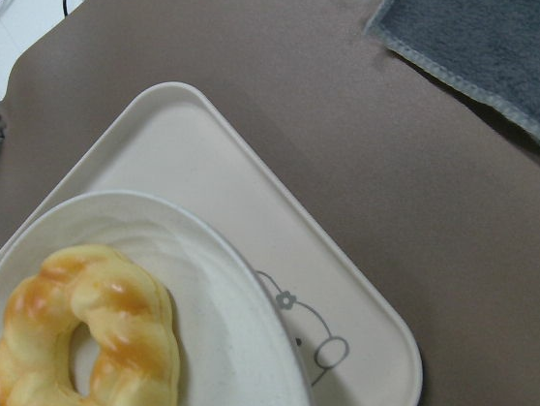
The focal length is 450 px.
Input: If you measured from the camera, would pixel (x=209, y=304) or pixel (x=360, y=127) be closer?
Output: Pixel (x=209, y=304)
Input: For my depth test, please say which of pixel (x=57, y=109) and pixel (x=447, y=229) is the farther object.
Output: Pixel (x=57, y=109)
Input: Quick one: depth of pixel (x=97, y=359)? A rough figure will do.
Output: 19 cm
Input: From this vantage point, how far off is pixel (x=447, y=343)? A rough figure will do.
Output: 20 cm
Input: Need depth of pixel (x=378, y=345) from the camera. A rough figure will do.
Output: 21 cm
